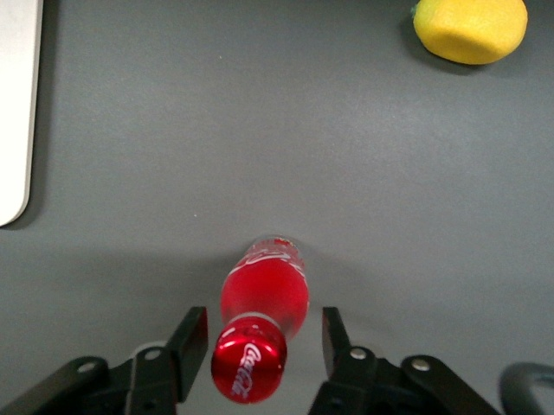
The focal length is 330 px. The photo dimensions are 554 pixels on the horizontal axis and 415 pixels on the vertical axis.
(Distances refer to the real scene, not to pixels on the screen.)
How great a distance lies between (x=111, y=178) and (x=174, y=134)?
0.071 metres

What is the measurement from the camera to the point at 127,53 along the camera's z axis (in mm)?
297

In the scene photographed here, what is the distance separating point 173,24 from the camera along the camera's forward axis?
295 millimetres

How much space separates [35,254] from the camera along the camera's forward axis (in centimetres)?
30.9

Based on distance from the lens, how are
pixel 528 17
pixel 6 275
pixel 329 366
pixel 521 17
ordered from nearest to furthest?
pixel 329 366 < pixel 521 17 < pixel 528 17 < pixel 6 275

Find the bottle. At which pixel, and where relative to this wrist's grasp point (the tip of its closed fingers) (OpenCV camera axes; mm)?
[260, 320], offset (1, -8, -22)

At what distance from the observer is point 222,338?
5.00 inches

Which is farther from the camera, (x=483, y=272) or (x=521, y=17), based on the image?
(x=483, y=272)

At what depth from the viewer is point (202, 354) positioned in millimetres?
148

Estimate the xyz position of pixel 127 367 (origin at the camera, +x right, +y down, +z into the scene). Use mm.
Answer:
(-47, 49, 102)

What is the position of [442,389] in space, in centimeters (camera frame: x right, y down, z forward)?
(4.2, 4.7, 8.6)

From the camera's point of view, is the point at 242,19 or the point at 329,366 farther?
the point at 242,19

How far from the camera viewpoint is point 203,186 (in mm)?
302

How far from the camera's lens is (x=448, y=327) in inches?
11.97

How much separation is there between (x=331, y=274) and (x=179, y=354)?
20.3 centimetres

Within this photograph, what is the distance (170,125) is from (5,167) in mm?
158

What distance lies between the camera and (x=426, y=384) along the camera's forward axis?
0.290ft

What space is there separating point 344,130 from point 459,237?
142 millimetres
